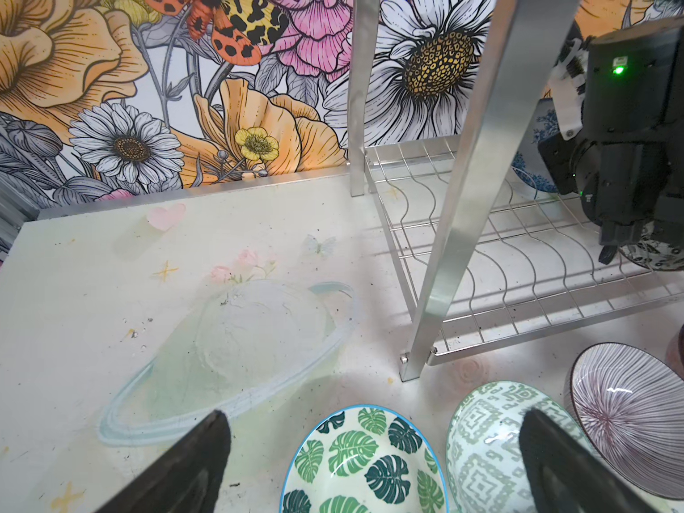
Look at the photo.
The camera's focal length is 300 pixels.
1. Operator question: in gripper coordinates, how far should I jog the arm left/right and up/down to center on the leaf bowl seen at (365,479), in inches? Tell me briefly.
Go 0.3 inches left and 7.7 inches down.
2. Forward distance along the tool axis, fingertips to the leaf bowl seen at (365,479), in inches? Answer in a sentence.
In the pointing direction, the distance still to close between the jaws and the leaf bowl seen at (365,479) is 3.7 inches.
